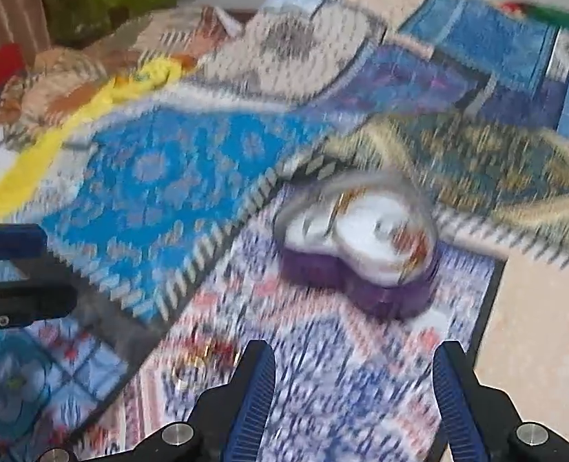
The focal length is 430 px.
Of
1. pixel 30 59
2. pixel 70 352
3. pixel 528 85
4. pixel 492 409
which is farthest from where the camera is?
pixel 30 59

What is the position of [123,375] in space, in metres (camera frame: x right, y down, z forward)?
(-0.097, 0.083, 0.228)

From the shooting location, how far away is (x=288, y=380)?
20.8 cm

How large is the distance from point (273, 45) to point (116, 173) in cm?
36.7

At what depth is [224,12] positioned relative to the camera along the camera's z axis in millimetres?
1047

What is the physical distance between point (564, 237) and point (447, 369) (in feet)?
0.783

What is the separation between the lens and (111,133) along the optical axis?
44.0 cm

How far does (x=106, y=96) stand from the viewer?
63.3 cm

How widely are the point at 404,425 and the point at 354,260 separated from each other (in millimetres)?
97

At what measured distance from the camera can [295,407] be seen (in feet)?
0.643

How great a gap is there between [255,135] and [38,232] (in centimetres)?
24.0

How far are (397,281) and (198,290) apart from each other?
0.125 meters

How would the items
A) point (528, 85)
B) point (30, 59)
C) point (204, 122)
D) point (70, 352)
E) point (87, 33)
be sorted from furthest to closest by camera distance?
point (87, 33), point (30, 59), point (528, 85), point (204, 122), point (70, 352)

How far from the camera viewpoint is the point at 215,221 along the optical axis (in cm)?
29.6

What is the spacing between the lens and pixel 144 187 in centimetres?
35.8

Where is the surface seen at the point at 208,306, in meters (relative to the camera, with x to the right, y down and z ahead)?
(-0.048, 0.046, 0.261)

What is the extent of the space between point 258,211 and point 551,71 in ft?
2.019

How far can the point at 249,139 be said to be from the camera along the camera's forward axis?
0.388 meters

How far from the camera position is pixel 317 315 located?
0.787 ft

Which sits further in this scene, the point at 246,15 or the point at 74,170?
the point at 246,15

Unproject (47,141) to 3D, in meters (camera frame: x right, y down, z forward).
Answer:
(-0.331, -0.124, 0.514)

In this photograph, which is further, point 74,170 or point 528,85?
point 528,85
